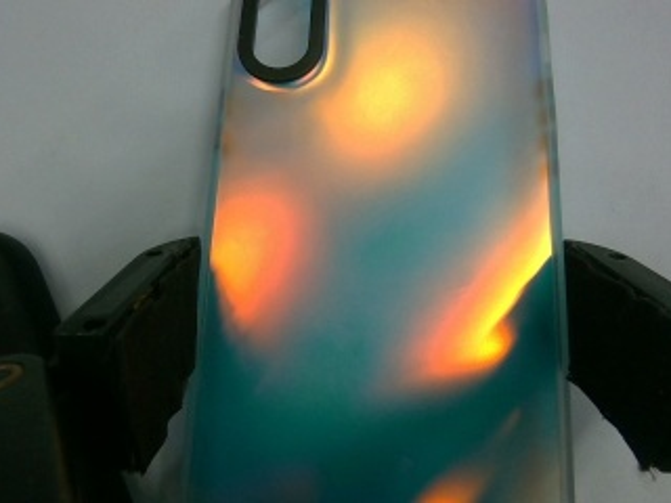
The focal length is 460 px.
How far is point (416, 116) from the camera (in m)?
0.093
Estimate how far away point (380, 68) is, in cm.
9.6
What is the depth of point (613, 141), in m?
0.109
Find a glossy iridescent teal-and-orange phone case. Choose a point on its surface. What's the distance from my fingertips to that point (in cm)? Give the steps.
Where the fingertips would meet: pixel (374, 282), depth ≈ 11.4 cm
Glossy iridescent teal-and-orange phone case: pixel (384, 273), depth ≈ 8.5 cm
Forward = object depth − fingertip depth = 8.5 − 11.4 = -2.9 cm
Right of the fingertips ≈ 0.0 cm
Down from the fingertips ≈ -0.3 cm
Straight-line distance = √(forward² + right² + down²) = √((-2.9)² + 0.0² + (-0.3)²) = 2.9 cm
